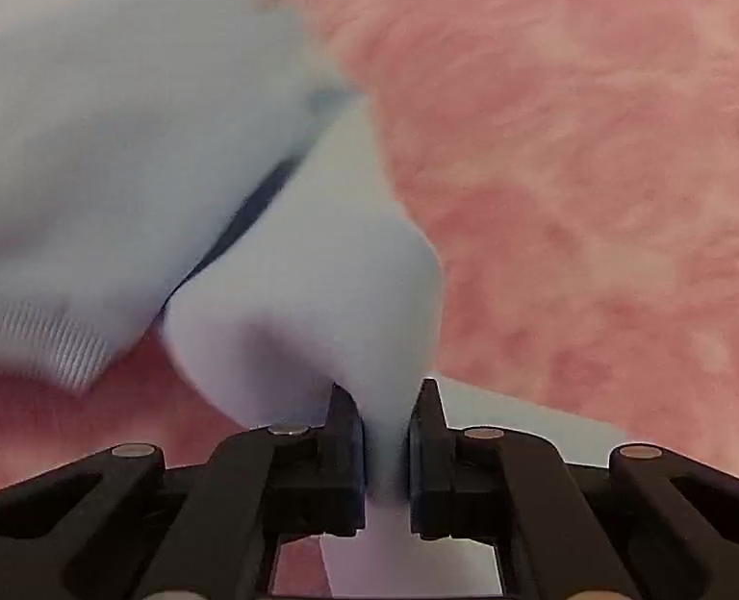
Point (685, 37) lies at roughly 41.8 cm from the camera.
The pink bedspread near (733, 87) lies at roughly 40.2 cm from the camera.
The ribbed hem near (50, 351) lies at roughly 19.8 cm from the camera.
